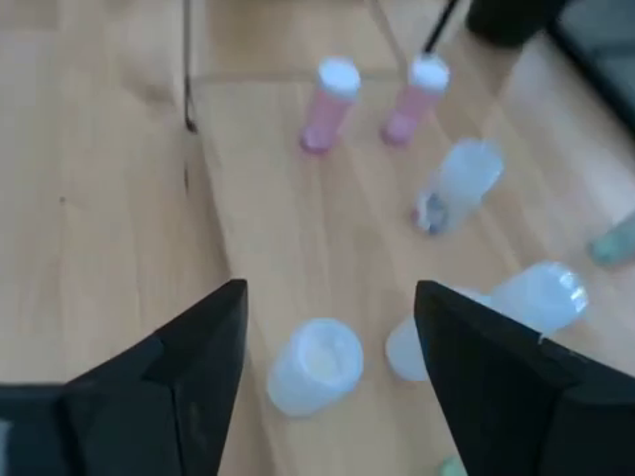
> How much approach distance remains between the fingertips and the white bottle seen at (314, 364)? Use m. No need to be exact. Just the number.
0.05
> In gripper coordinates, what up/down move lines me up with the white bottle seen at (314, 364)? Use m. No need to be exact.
0.05 down
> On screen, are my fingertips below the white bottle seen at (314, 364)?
no
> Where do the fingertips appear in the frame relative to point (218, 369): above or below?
above
